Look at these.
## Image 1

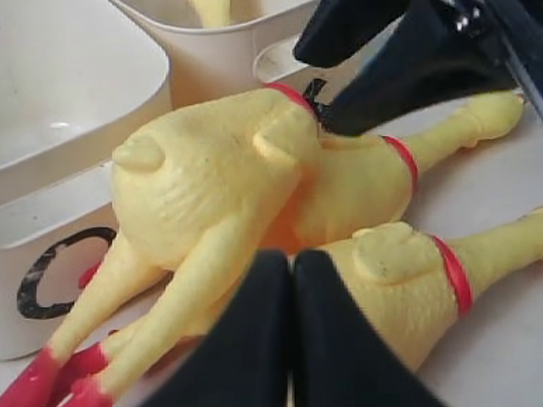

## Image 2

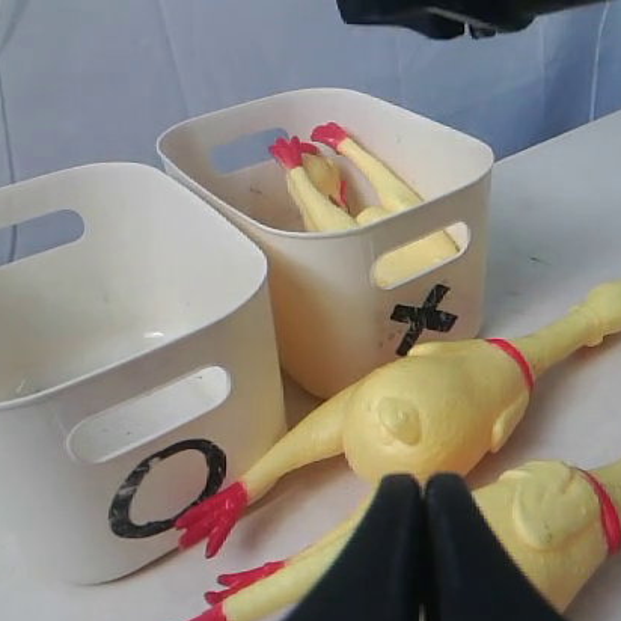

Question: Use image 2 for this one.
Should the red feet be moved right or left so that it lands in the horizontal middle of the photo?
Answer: right

